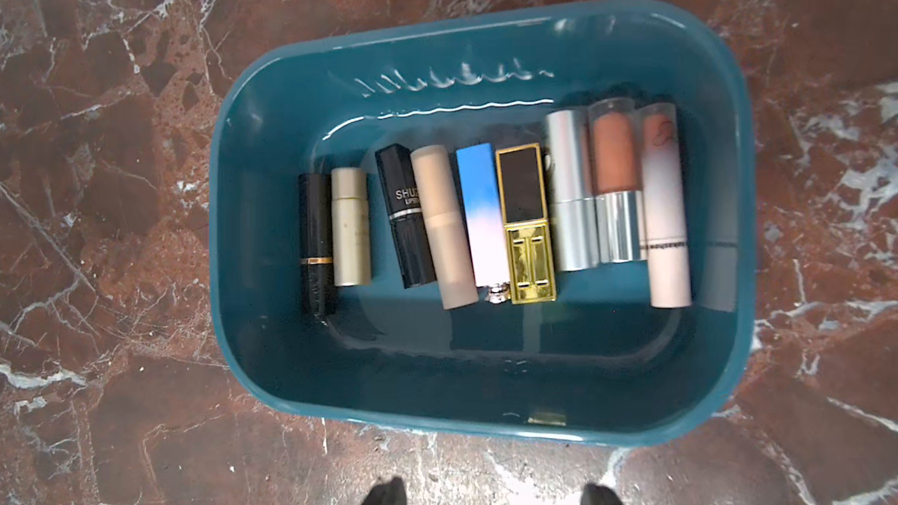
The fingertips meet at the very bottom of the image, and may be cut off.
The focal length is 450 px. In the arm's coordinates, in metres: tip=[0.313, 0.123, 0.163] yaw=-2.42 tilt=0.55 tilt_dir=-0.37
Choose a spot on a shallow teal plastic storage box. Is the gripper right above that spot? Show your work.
Shallow teal plastic storage box: at (599, 367)
Going straight down, the gripper lands at: (568, 351)
Gap right in the image: about 0.016 m
Gap up in the image: about -0.006 m
Image right, in the arm's axes = (cos(yaw), sin(yaw)) = (cos(-2.42), sin(-2.42)) = (-0.751, -0.661)
Image up, in the arm's axes = (-sin(yaw), cos(yaw)) = (0.661, -0.751)
Move = gap right * image right + gap up * image up = 0.016 * (-0.751, -0.661) + (-0.006) * (0.661, -0.751) = (-0.016, -0.006) m
Goal = tip + move = (0.313, 0.123) + (-0.016, -0.006) = (0.297, 0.117) m
Distance to move = sqrt((-0.016)^2 + (-0.006)^2) = 0.017 m
Lined up (within 0.02 m)? 0.017 < 0.02, so yes
